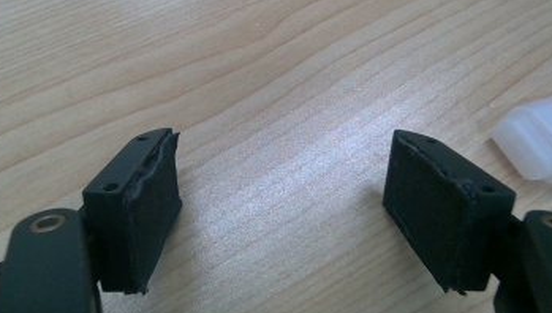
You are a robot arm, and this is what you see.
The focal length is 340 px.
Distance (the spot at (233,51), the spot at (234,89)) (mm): 18
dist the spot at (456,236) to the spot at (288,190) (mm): 53
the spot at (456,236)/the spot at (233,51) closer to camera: spot at (456,236)
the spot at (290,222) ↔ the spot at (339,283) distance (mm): 22
